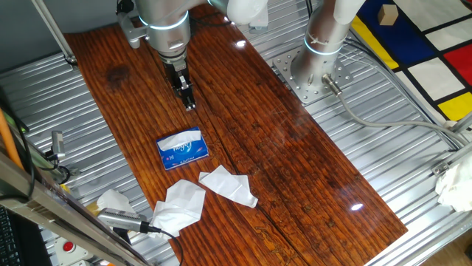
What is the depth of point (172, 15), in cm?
66.0
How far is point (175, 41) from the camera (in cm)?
71.8
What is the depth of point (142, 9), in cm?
64.5
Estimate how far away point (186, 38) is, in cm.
74.3
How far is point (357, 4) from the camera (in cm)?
91.1
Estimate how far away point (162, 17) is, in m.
0.65
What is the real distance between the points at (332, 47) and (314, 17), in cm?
11.3
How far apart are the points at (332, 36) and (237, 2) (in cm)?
49.6
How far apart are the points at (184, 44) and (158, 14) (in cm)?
10.9
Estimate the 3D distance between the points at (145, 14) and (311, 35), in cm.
57.4
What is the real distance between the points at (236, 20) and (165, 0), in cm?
13.4
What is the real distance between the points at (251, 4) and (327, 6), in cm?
40.0
